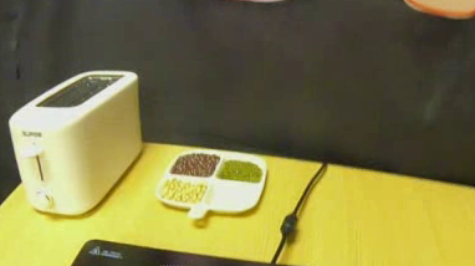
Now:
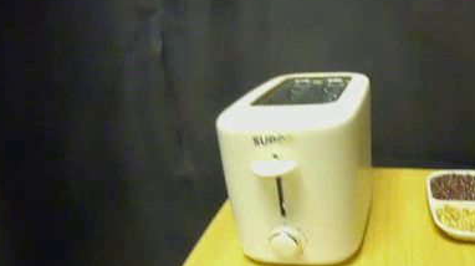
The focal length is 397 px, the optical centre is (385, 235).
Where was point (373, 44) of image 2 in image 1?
[166, 45]
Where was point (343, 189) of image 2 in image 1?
[77, 167]
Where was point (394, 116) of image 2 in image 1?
[180, 102]
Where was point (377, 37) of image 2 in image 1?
[169, 39]
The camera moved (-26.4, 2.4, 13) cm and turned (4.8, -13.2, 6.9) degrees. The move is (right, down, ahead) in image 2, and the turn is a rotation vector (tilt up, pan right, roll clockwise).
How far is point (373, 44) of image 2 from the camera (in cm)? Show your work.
In image 1: (166, 45)
Lens distortion: too large to triangulate
Depth by eye ≈ 47.4 cm
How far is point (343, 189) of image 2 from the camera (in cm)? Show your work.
In image 1: (77, 167)
Lens distortion: too large to triangulate
Depth by eye ≈ 33.9 cm
